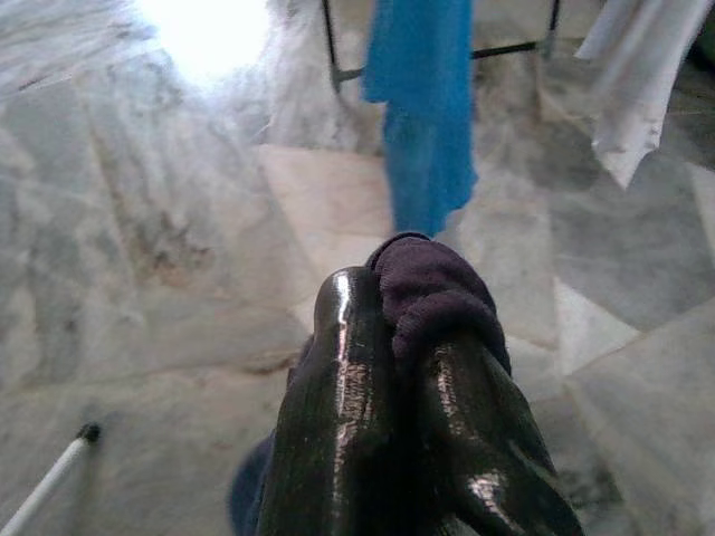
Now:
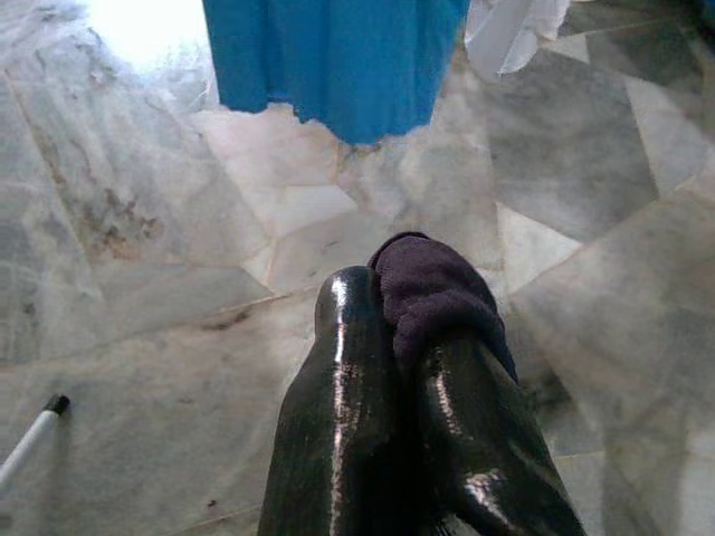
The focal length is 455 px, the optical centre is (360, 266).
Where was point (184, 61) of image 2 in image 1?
[251, 92]
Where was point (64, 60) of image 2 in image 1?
[133, 78]
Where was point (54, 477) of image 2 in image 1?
[75, 512]
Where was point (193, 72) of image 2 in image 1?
[259, 103]
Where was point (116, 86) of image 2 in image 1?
[182, 109]
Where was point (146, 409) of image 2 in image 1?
[179, 450]
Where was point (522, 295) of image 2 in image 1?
[576, 379]
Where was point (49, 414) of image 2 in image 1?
[81, 443]
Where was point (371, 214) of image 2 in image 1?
hidden
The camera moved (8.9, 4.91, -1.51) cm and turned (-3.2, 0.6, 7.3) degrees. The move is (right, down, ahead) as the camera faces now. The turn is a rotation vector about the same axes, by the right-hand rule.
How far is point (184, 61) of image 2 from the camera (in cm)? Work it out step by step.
Same point in image 1: (251, 92)
Lens distortion: small
Corrected for the turn = (251, 92) rotated by (3.2, -0.6, -7.3) degrees = (220, 78)
Shift in x = 220 - 184 = 36 px
Pixels from centre = 220 - 360 = -140 px
Depth = (focal length * move right - pixels from centre * move ahead) / shift = (455 * 8.9 - (-140) * (-1.51)) / 36 = (4049.5 - 211.4) / 36 = 3838.1 / 36 = 106.6 cm
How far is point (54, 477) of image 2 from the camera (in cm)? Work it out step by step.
Same point in image 1: (75, 512)
Lens distortion: small
Corrected for the turn = (75, 512) rotated by (3.2, -0.6, -7.3) degrees = (108, 515)
Shift in x = 108 - 54 = 54 px
Pixels from centre = 108 - 360 = -252 px
Depth = (focal length * move right - pixels from centre * move ahead) / shift = (455 * 8.9 - (-252) * (-1.51)) / 54 = (4049.5 - 380.52) / 54 = 3668.98 / 54 = 67.9 cm
